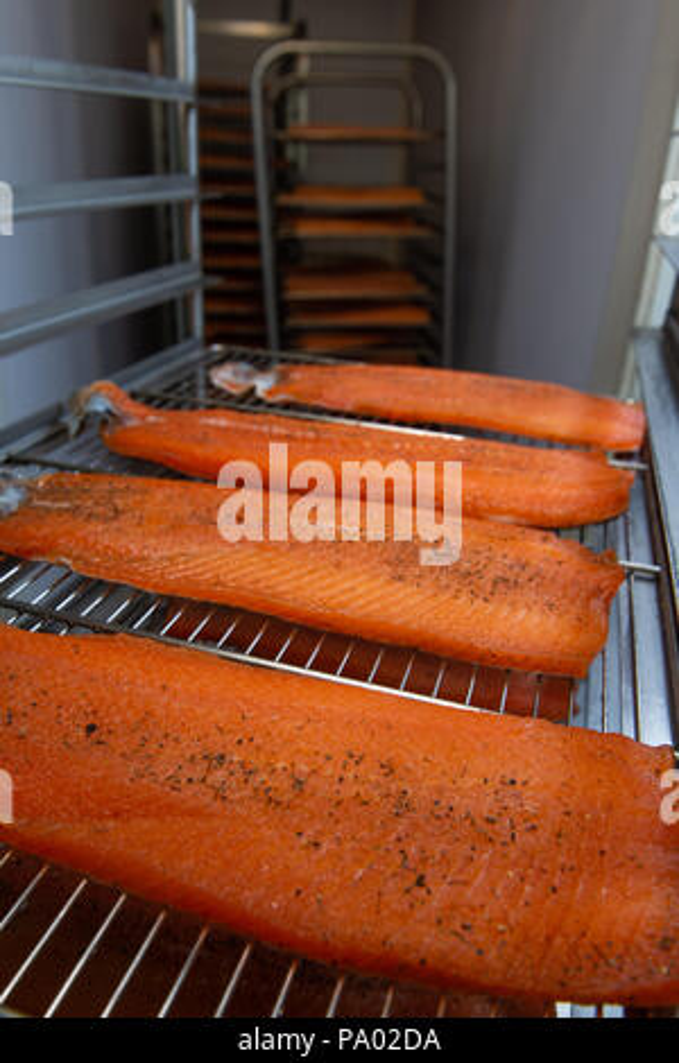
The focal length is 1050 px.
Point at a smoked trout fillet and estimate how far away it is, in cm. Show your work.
Pixel: (342, 442)
Opposite edges: (80, 415), (628, 496)
Span in pixels = √((628 - 80)² + (496 - 415)²) = 554 px
Actual span ≈ 53.0 cm
Depth = focal length · actual span / span in pixels = 1050 · 53.0 / 554 = 100.5 cm
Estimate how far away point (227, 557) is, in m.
0.85
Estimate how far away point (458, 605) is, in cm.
81.2
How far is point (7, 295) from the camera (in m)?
1.23
